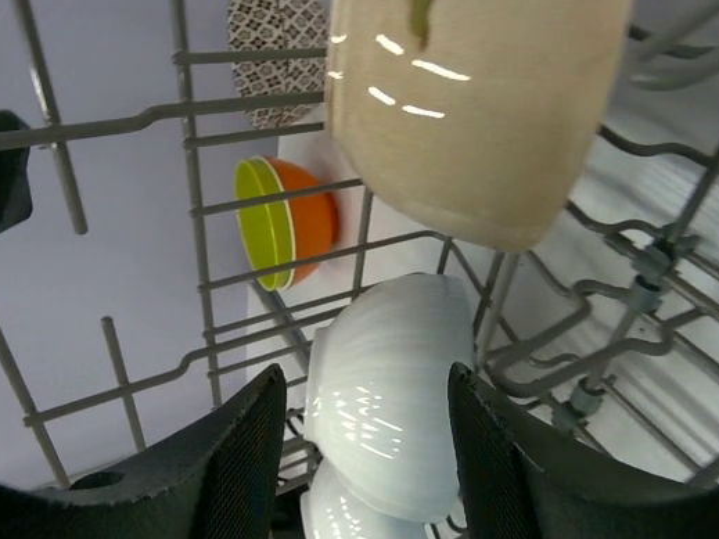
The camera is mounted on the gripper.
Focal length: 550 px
Q: distance between the beige bowl seen at (475,92) and the white bowl seen at (385,416)?
(1) 0.042 m (2) 0.134 m (3) 0.075 m
2
What is the Euclidean distance between the patterned bowl seen at (273,29) and point (151,405)?
(1) 0.576 m (2) 0.369 m
1
What is the depth value of point (255,329)?
(1) 1.160 m (2) 0.502 m (3) 0.763 m
3
Is the beige bowl seen at (475,92) more in the foreground than the white bowl seen at (385,416)?
(1) Yes (2) No
1
